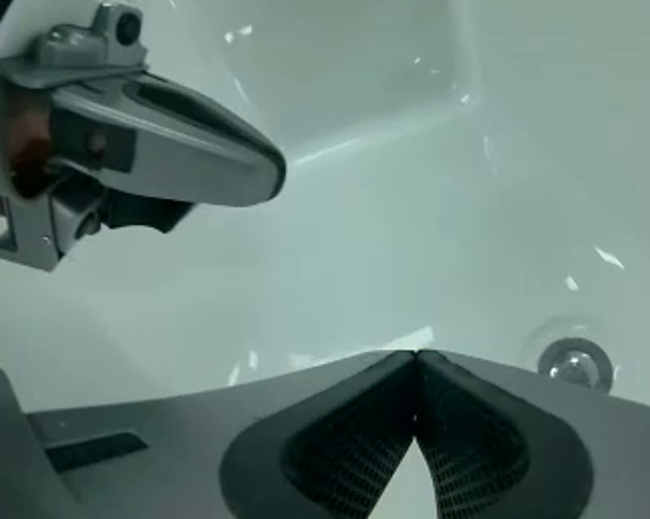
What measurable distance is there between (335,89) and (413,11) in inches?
9.07

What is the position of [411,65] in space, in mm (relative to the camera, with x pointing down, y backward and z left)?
(-394, -523, -159)

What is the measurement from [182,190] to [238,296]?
511mm

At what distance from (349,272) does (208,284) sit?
1.031 ft

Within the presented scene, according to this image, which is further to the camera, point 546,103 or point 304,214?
point 304,214

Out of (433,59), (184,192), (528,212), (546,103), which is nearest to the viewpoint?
(184,192)

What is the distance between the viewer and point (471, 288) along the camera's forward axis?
0.437 m

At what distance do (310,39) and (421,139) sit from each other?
0.310 meters

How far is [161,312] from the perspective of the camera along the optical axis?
27.89 inches

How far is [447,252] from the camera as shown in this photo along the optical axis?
0.473 meters

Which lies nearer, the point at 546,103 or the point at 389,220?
the point at 546,103

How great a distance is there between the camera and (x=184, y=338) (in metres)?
0.670

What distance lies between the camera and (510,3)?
0.951ft

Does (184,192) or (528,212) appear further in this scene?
(528,212)

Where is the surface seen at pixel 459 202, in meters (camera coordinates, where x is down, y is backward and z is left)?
(-0.095, -0.474, -0.226)

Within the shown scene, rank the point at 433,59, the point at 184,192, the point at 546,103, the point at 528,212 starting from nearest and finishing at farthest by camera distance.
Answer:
the point at 184,192
the point at 546,103
the point at 528,212
the point at 433,59

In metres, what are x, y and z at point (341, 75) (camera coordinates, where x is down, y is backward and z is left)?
(-0.373, -0.559, -0.017)

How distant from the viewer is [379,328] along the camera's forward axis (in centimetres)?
50.4

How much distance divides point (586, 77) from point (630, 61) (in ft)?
0.230

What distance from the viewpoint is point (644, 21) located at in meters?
0.120

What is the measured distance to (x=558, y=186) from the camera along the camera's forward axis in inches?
13.84

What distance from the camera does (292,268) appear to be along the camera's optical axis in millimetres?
598

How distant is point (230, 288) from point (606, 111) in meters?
0.694
